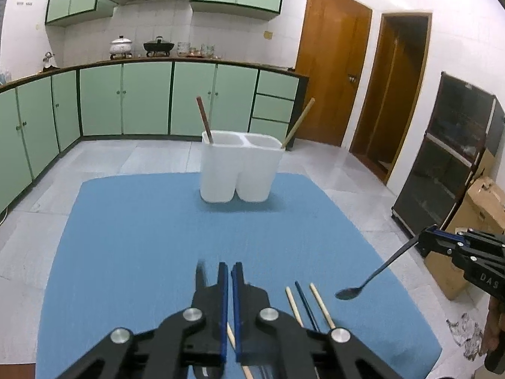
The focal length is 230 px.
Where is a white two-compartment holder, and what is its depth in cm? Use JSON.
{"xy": [239, 171], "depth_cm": 42.2}
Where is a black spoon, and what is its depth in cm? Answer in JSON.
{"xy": [207, 375], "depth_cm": 19.8}
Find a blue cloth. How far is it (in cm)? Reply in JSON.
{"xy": [153, 231], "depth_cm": 36.2}
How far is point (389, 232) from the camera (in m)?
1.330
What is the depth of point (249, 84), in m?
1.771
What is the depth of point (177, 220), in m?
0.390
